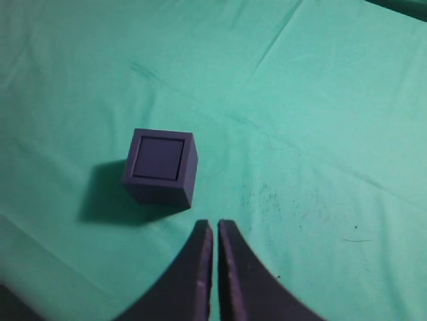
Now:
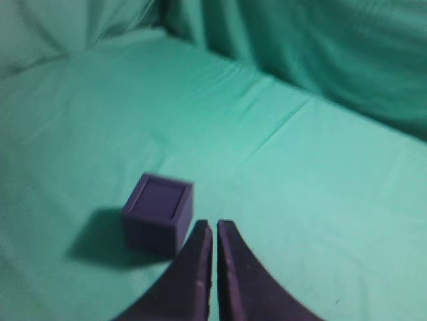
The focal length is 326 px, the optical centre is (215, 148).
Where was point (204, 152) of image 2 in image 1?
[197, 79]
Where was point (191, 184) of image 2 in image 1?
[189, 134]
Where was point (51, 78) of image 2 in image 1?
[1, 7]
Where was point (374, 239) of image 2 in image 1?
[390, 155]
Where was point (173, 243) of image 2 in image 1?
[184, 199]
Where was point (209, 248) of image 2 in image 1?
on the gripper
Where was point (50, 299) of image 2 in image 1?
[73, 267]
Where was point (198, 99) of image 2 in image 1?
[179, 8]
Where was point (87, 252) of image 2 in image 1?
[97, 214]
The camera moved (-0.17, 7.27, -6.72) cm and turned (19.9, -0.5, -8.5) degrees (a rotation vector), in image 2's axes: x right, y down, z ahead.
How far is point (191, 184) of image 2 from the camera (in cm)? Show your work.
In image 1: (189, 134)
Lens distortion: small
Corrected for the turn = (189, 134) rotated by (-19.9, 0.5, 8.5) degrees = (185, 246)
Shift in y = 246 - 184 = 62 px
Pixels from centre = 246 - 148 = 98 px
Depth = (focal length * move down - pixels from centre * move ahead) / shift = (326 * 7.27 - 98 * (-6.72)) / 62 = (2370.02 - (-658.56)) / 62 = 3028.58 / 62 = 48.8 cm
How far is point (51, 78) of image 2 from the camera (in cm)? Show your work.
In image 1: (1, 7)
Lens distortion: small
Corrected for the turn = (1, 7) rotated by (-19.9, 0.5, 8.5) degrees = (38, 102)
Shift in y = 102 - 78 = 24 px
Pixels from centre = 102 - 148 = -46 px
Depth = (focal length * move down - pixels from centre * move ahead) / shift = (326 * 7.27 - (-46) * (-6.72)) / 24 = (2370.02 - 309.12) / 24 = 2060.9 / 24 = 85.9 cm
